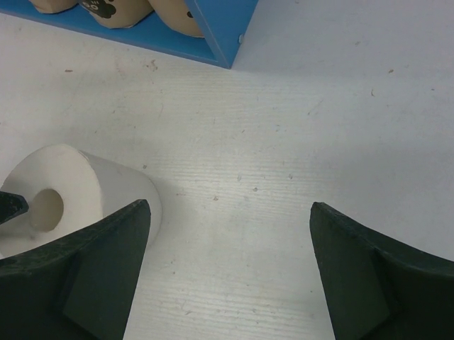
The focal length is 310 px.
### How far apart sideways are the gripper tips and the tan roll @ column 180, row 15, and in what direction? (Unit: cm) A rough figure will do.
Left 5 cm.

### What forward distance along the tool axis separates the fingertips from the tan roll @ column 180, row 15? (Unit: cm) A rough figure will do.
About 25 cm.

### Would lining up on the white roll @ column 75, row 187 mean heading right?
No.

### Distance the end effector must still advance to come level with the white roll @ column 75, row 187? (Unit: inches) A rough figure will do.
About 3 in.

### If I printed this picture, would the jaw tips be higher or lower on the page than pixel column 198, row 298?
Higher.

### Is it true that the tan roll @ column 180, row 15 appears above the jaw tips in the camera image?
Yes.

